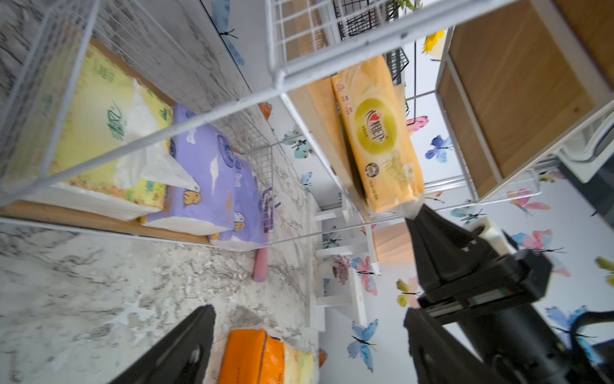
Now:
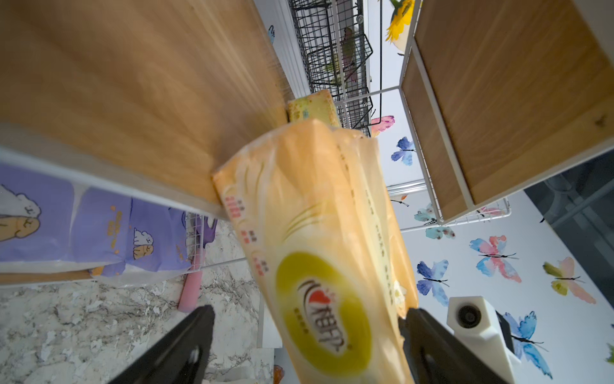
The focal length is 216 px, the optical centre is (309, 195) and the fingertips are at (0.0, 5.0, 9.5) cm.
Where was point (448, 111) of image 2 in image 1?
[479, 109]
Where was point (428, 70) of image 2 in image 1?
[461, 78]
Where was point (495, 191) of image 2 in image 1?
[518, 164]
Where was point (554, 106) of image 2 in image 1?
[552, 100]
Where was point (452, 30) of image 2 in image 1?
[480, 48]
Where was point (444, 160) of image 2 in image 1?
[478, 148]
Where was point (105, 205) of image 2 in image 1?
[224, 190]
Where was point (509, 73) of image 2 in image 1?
[523, 79]
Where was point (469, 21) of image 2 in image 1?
[493, 43]
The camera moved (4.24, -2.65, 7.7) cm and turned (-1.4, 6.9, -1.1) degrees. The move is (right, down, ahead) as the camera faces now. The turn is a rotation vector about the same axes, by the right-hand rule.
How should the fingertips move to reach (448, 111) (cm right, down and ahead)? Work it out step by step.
In image 1: (479, 109)
Lens distortion: small
Corrected for the turn = (479, 109) rotated by (1.4, -6.9, 1.1) degrees = (443, 113)
Shift in x = 443 - 448 = -5 px, too small to triangulate
Depth ≈ 21.3 cm
Right of the camera ≈ 13.7 cm
Down from the camera ≈ -7.8 cm
Offset = (right, down, depth) - fingertips = (13.7, -7.8, 21.3) - (0.0, 5.0, 9.5) = (13.7, -12.8, 11.8) cm
Would closing now pinch that exact spot? no
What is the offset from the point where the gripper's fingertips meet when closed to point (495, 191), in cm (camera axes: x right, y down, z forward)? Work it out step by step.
In image 1: (518, 164)
Lens distortion: small, but non-square pixels can throw off triangulation
Depth ≈ 16.1 cm
Right of the camera = (x - centre x) × depth / focal length = (495 - 309) × 16.1 / 216 = 13.9 cm
Down from the camera = (y - centre y) × depth / focal length = (191 - 195) × 16.1 / 216 = -0.3 cm
Offset = (right, down, depth) - fingertips = (13.9, -0.3, 16.1) - (0.0, 5.0, 9.5) = (13.9, -5.3, 6.6) cm
Would closing now pinch that exact spot? no
